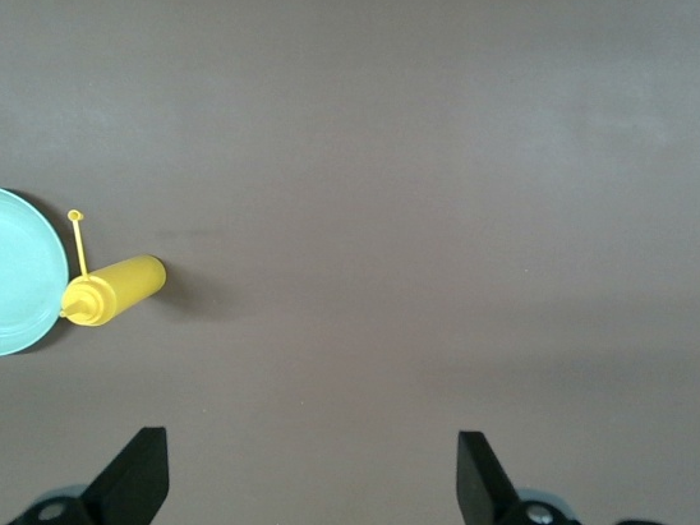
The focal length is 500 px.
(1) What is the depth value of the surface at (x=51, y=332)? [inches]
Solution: 23.1 in
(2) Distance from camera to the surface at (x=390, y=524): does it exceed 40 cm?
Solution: Yes
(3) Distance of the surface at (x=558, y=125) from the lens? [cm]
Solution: 56.6 cm
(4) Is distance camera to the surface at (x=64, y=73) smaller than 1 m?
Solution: Yes
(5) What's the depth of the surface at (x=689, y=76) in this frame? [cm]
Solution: 56.2 cm
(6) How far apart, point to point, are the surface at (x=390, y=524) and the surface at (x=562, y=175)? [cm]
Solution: 48.3 cm
